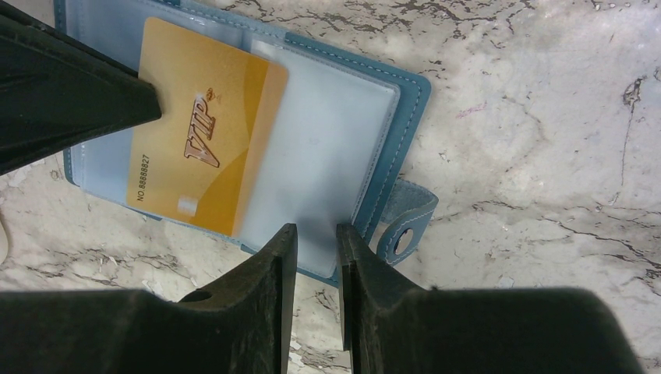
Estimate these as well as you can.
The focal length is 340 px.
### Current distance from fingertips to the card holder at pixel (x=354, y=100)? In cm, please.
I'd put it at 5.8cm.

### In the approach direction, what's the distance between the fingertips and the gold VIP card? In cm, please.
Around 2.4cm to go.

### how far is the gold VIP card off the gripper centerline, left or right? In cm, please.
Roughly 5.0cm to the left.

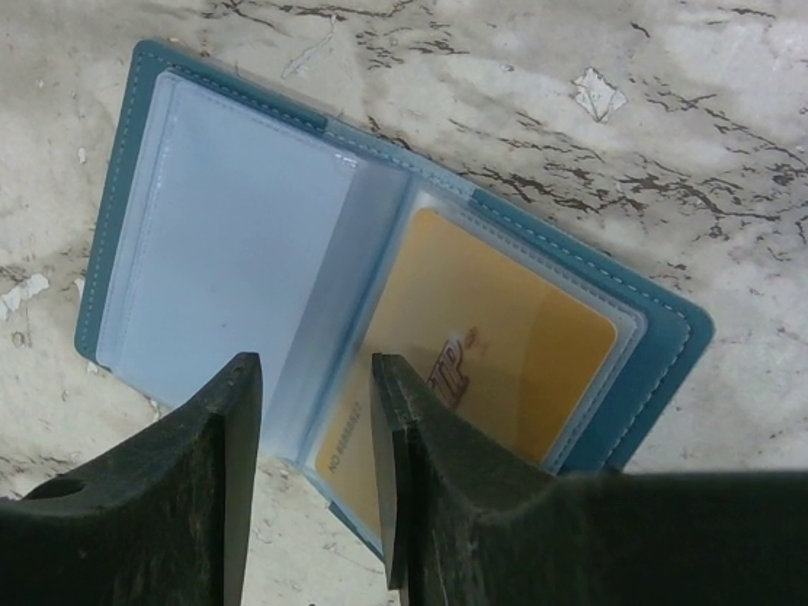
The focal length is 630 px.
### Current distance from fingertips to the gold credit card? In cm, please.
I'd put it at 4.5cm.

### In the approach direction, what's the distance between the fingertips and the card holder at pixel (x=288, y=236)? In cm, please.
Around 3.3cm to go.

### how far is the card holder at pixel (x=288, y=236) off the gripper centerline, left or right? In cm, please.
Roughly 0.8cm to the left.

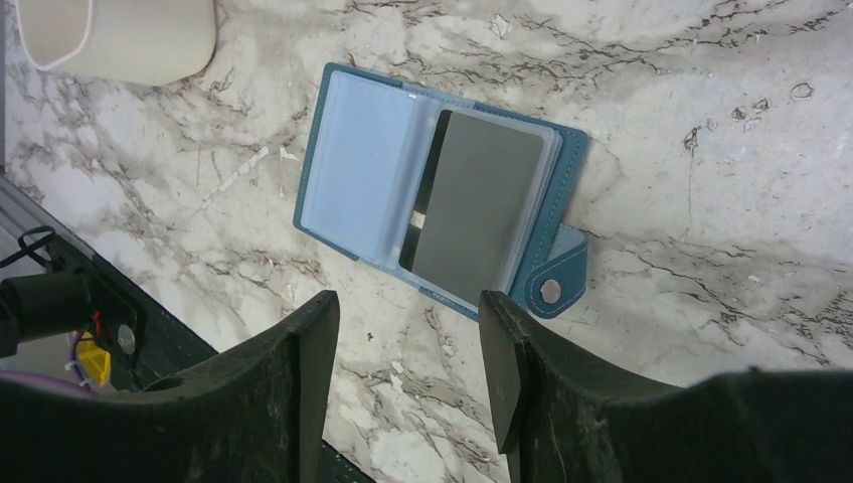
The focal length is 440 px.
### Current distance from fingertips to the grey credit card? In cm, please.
I'd put it at 7.9cm.

